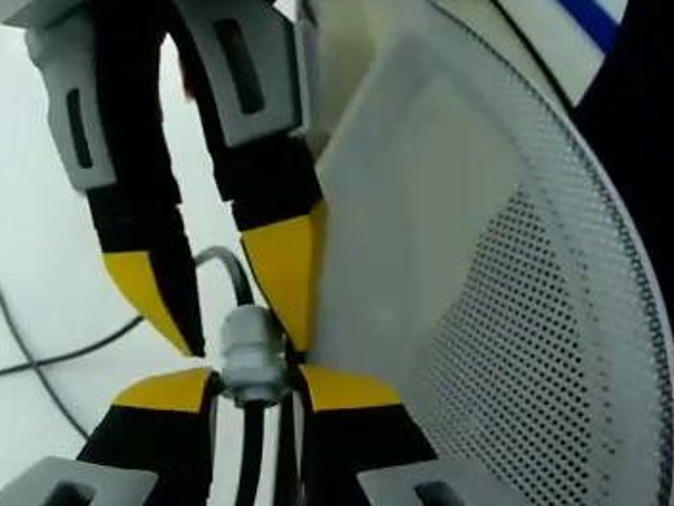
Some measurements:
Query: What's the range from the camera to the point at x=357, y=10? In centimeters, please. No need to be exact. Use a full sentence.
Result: The point at x=357, y=10 is at a depth of 196 centimeters.
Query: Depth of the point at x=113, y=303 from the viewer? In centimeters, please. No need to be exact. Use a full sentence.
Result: Relative to the camera, the point at x=113, y=303 sits at a depth of 33 centimeters.
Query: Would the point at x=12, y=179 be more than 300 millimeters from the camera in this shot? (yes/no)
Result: Yes.
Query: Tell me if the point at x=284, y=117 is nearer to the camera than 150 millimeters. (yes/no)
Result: Yes.
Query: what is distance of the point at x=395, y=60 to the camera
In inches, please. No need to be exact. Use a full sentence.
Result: The point at x=395, y=60 appears at a camera distance of 10 inches.
